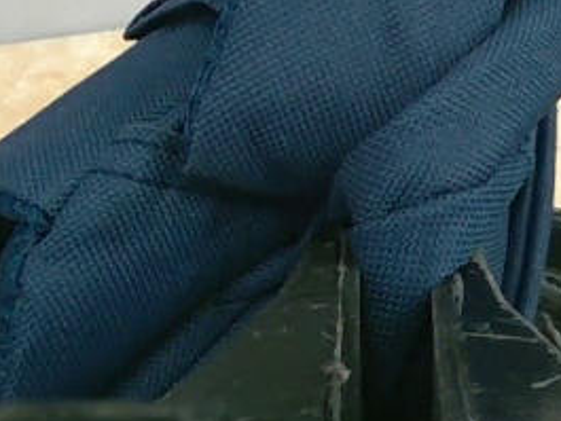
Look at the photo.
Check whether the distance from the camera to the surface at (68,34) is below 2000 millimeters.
yes

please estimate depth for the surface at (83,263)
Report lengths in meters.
roughly 0.132 meters

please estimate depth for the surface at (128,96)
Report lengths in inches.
roughly 5.6 inches

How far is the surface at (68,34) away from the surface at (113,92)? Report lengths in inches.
roughly 24.9 inches

